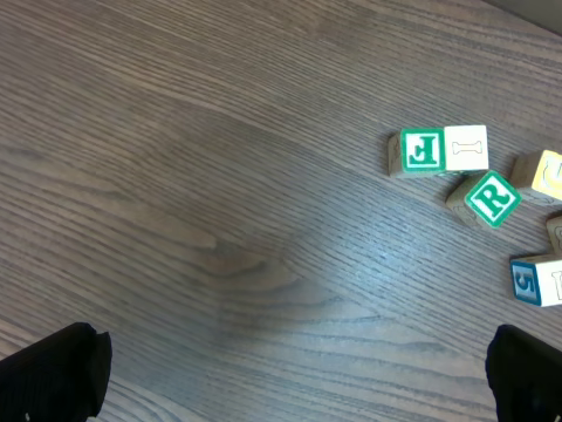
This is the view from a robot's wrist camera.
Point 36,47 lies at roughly 11.4 in from the camera.
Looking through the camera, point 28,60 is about 11.4 in away.
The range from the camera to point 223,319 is 11.0 in.
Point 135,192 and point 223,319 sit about 4.5 in from each other.
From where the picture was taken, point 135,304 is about 11.0 in away.
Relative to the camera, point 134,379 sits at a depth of 10.9 in.
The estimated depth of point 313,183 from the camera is 11.3 in.
